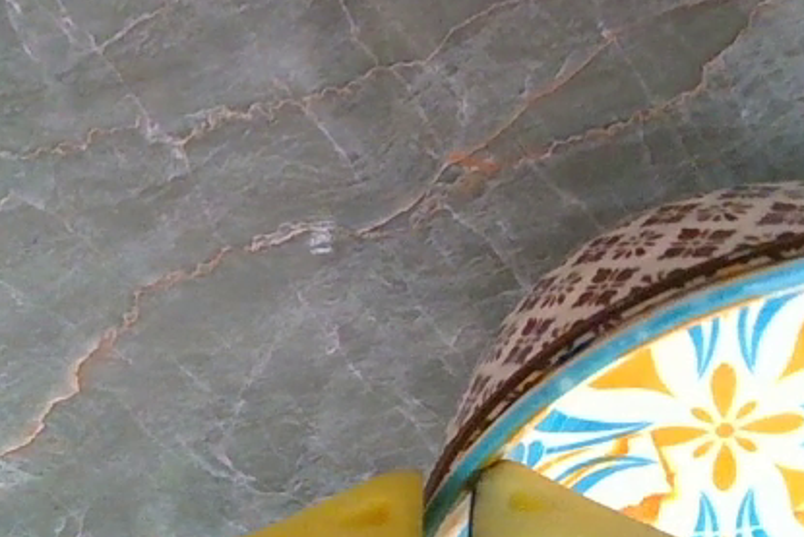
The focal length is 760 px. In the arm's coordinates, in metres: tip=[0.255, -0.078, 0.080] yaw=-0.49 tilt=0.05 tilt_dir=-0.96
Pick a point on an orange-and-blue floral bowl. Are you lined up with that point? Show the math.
Orange-and-blue floral bowl: at (768, 433)
Where the gripper would land: (443, 234)
Offset right in the image ≈ 0.060 m
Offset up in the image ≈ -0.029 m
Image right, in the arm's axes = (cos(yaw), sin(yaw)) = (cos(-0.49), sin(-0.49)) = (0.882, -0.471)
Image up, in the arm's axes = (-sin(yaw), cos(yaw)) = (0.471, 0.882)
Move = offset right × image right + offset up × image up = 0.060 × (0.882, -0.471) + (-0.029) × (0.471, 0.882) = (0.039, -0.054) m
New position = tip + move = (0.255, -0.078) + (0.039, -0.054) = (0.294, -0.132) m
Distance to move = √(0.039² + (-0.054)²) = 0.067 m
Lined up (within 0.02 m)? 0.067 ≥ 0.02, so no
